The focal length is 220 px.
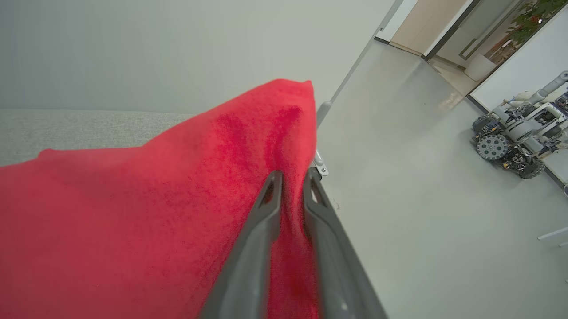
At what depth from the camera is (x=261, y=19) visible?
1.599ft

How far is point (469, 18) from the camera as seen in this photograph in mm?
2989

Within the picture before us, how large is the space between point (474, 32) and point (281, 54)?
4198 mm

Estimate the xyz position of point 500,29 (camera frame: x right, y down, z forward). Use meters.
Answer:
(3.243, -1.924, 3.072)

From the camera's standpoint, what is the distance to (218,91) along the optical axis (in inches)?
23.43

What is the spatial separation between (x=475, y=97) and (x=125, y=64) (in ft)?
10.807

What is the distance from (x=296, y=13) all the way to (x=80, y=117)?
0.467m

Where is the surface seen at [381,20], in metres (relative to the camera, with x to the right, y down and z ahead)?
(0.259, -0.364, 0.567)

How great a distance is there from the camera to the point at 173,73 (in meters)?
0.513

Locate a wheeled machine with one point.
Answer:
(510, 141)

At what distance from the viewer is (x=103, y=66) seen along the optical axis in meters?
0.449

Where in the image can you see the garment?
(133,212)

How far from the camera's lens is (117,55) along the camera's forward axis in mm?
443

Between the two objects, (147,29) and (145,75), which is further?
(145,75)

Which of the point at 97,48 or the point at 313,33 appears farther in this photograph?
the point at 313,33

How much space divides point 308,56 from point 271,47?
113 millimetres

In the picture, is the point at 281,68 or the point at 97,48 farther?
the point at 281,68

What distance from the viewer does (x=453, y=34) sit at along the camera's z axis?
10.369 ft

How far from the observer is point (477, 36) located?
320.5 centimetres

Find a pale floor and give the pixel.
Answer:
(421, 200)
